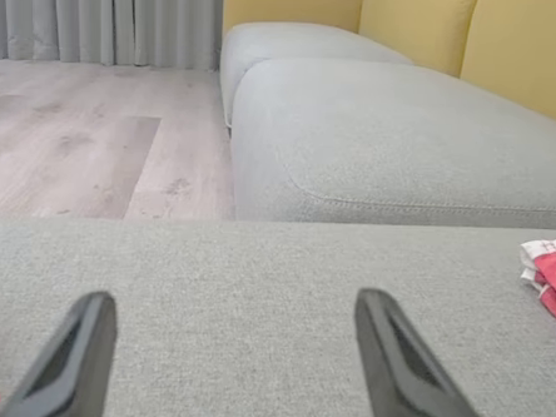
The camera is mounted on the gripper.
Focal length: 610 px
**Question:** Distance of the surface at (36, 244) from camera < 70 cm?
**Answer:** Yes.

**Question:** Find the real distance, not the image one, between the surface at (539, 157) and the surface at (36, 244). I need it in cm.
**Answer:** 66.8

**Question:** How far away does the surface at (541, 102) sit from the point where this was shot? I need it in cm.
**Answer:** 131.4

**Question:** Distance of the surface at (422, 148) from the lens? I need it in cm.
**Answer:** 82.7

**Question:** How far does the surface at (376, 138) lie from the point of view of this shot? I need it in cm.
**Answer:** 86.1

